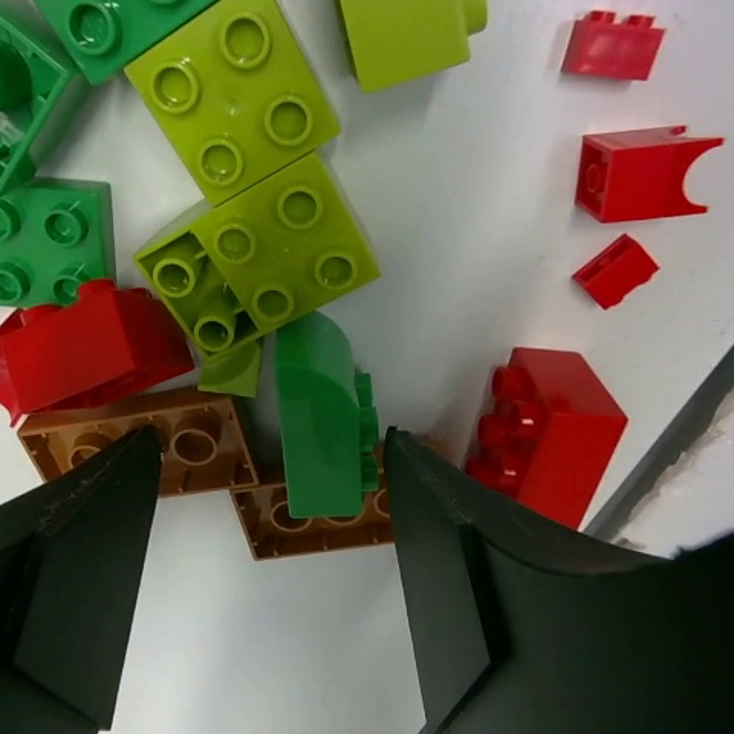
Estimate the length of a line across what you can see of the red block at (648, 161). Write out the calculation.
Actual size ~ 1.9 cm
Edges: (645, 130), (654, 217)
Size in pixels = sqrt((654 - 645)**2 + (217 - 130)**2) = 87 px
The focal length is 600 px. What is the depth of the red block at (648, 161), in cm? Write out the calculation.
Distance from the camera = focal length * actual size / size in pixels = 600 * 1.9 / 87 = 13.1 cm
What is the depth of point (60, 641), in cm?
8.8
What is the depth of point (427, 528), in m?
0.106
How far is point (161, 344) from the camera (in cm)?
14.5
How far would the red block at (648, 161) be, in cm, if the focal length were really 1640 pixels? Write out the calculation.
Distance from the camera = focal length * actual size / size in pixels = 1640 * 1.9 / 87 = 35.8 cm
